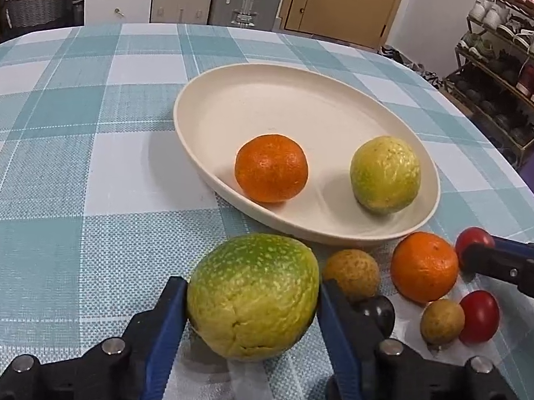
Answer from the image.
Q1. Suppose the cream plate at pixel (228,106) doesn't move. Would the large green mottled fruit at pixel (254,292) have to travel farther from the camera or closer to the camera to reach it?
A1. farther

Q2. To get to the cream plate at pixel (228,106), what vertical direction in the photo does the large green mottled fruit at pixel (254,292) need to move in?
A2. up

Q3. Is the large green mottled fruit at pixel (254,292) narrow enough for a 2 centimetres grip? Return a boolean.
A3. false

